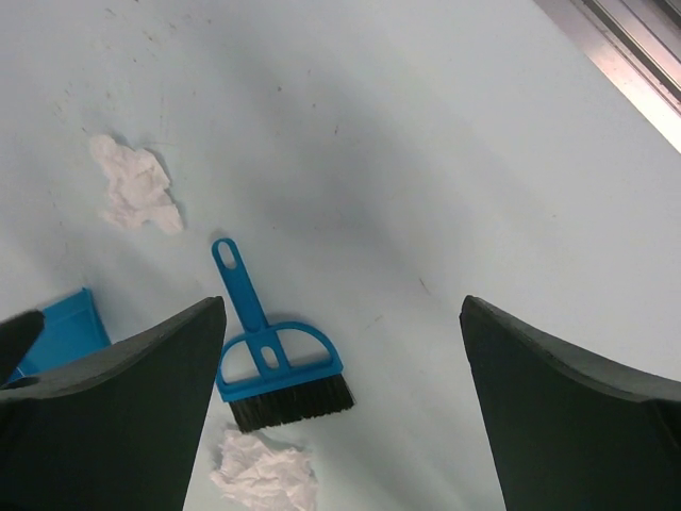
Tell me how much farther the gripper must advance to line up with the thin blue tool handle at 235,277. 10.9 centimeters.
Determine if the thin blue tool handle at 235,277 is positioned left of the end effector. Yes.
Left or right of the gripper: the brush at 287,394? Left.
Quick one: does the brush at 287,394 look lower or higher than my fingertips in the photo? Lower.
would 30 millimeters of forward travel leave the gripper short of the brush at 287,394 Yes.
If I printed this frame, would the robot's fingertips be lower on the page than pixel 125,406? No.
